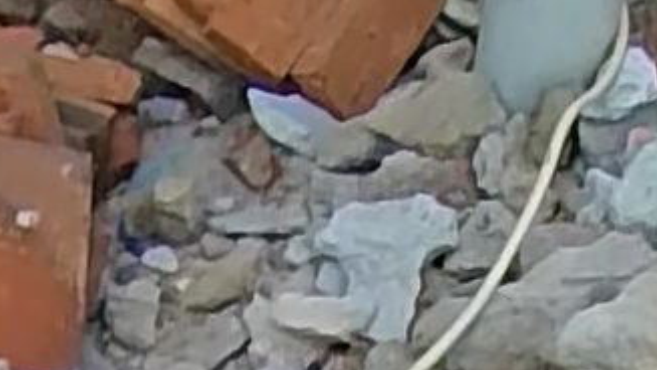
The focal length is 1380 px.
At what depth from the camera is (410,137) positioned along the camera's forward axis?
1.200 metres

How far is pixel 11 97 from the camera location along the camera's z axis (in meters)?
1.349

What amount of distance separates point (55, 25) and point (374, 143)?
675 millimetres

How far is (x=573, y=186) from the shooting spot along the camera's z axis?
3.624ft

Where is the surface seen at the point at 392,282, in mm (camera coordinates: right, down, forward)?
(50, 75, 1072)

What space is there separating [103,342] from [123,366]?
5.3 cm

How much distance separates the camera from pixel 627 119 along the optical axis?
3.673ft

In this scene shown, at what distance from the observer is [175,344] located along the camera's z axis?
3.879 ft

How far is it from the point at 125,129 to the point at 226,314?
0.435 metres

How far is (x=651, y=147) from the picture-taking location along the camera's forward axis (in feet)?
3.563

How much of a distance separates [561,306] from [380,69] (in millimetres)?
625

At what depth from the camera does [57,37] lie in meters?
1.797

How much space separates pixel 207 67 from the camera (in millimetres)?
1559

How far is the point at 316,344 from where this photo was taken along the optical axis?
3.537 feet

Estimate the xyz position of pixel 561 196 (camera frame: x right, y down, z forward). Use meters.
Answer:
(0.188, 0.009, 1.105)

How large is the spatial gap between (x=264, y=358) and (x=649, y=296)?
0.361 metres

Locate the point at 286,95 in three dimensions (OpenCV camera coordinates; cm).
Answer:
(-4.4, -9.4, 147.2)
